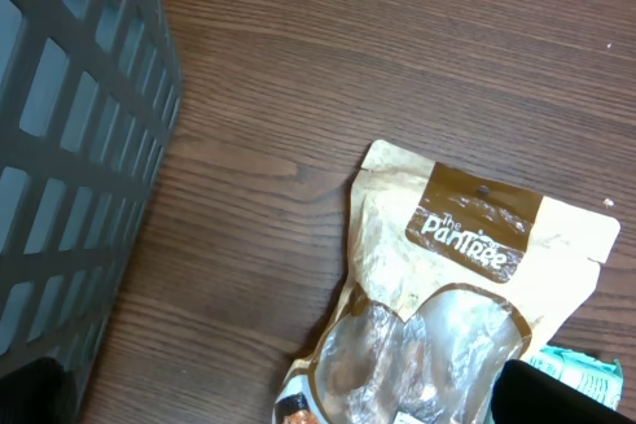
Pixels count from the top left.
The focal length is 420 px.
### How wide must the gripper open to fit around the label at pixel x=473, y=218? Roughly is fine.
3 inches

### dist the snack pouch at pixel x=477, y=257 to the label at pixel x=473, y=218? Roughly is fine.
1 inch

